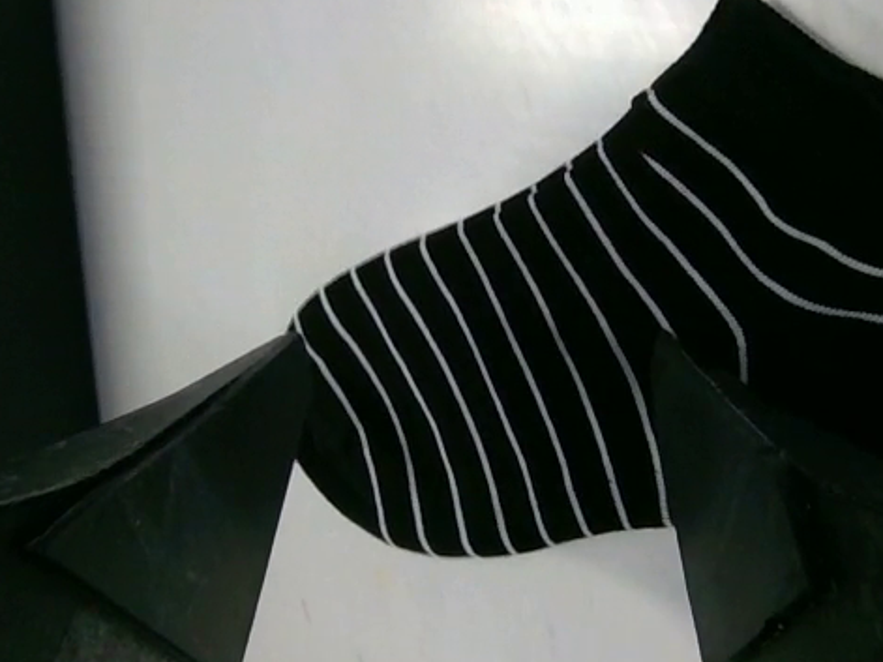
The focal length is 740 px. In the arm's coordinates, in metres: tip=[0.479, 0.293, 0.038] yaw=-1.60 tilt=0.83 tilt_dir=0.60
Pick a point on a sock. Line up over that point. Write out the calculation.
Sock: at (857, 248)
Spot straight below the gripper: (519, 334)
Error right in the picture: about 0.065 m
Error up in the picture: about 0.027 m
Picture right, in the arm's axes = (cos(yaw), sin(yaw)) = (cos(-1.60), sin(-1.60)) = (-0.029, -1.000)
Picture up, in the arm's axes = (-sin(yaw), cos(yaw)) = (1.000, -0.029)
Move = error right * picture right + error up * picture up = 0.065 * (-0.029, -1.000) + 0.027 * (1.000, -0.029) = (0.025, -0.066) m
Target = tip + move = (0.479, 0.293) + (0.025, -0.066) = (0.504, 0.227) m
Distance to move = sqrt(0.025^2 + (-0.066)^2) = 0.071 m
Lined up before the move (within 0.02 m)? 0.071 >= 0.02, so no
